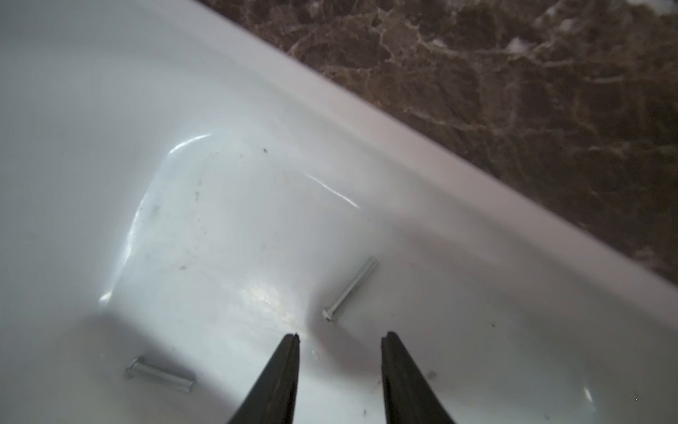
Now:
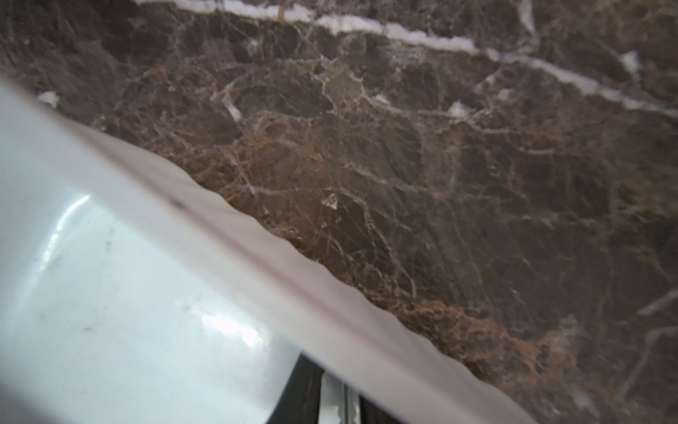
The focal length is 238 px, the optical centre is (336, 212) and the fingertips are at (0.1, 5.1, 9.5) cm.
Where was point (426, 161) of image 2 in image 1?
[485, 99]
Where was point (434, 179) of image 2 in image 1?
[494, 116]
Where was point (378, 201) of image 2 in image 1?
[437, 142]
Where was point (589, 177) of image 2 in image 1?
[667, 102]
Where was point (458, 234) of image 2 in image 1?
[520, 169]
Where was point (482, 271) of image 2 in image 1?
[547, 204]
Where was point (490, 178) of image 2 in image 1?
[553, 111]
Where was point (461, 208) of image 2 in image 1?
[523, 144]
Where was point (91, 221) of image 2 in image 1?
[183, 175]
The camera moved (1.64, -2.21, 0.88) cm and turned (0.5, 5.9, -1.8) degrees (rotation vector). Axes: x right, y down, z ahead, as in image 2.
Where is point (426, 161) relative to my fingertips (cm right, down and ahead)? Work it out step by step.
Same point in image 1: (485, 99)
Lens distortion: small, but non-square pixels can throw off triangulation
Estimated depth ≈ 9.9 cm
Right of the camera = (x − centre x) × depth / focal length = (426 − 336) × 9.9 / 238 = 3.7 cm
Down from the camera = (y − centre y) × depth / focal length = (161 − 212) × 9.9 / 238 = -2.1 cm
Offset = (right, down, depth) − fingertips = (3.7, -2.1, 9.9) − (0.1, 5.1, 9.5) = (3.6, -7.2, 0.4) cm
Between the fingers? no
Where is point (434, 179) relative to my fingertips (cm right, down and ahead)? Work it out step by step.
Same point in image 1: (494, 116)
Lens distortion: small, but non-square pixels can throw off triangulation
Estimated depth ≈ 9.9 cm
Right of the camera = (x − centre x) × depth / focal length = (434 − 336) × 9.9 / 238 = 4.1 cm
Down from the camera = (y − centre y) × depth / focal length = (179 − 212) × 9.9 / 238 = -1.4 cm
Offset = (right, down, depth) − fingertips = (4.1, -1.4, 9.9) − (0.1, 5.1, 9.5) = (4.0, -6.5, 0.4) cm
Between the fingers? no
